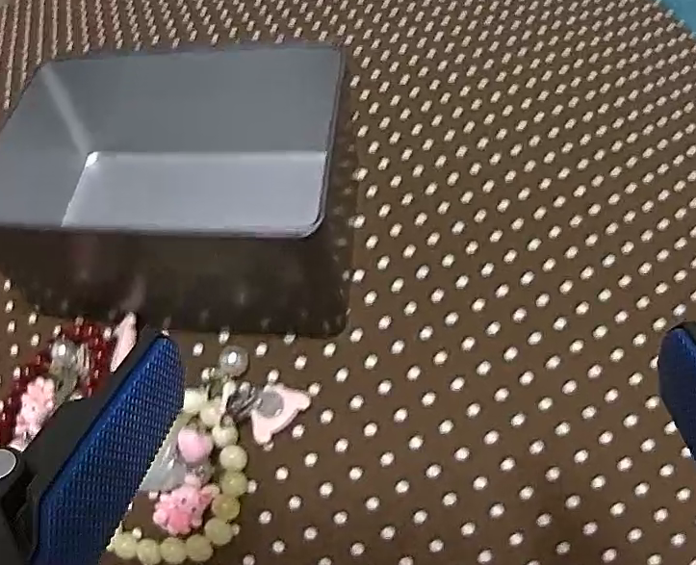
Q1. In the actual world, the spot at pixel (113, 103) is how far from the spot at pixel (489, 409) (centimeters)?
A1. 21.3 centimeters

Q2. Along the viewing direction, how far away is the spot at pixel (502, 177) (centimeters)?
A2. 26.6 centimeters

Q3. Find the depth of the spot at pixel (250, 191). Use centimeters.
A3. 27.0 centimeters

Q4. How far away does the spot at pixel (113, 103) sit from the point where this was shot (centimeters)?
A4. 25.9 centimeters

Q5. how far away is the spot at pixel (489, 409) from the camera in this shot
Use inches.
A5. 8.3 inches

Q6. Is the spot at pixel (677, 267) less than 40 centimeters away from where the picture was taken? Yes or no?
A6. Yes

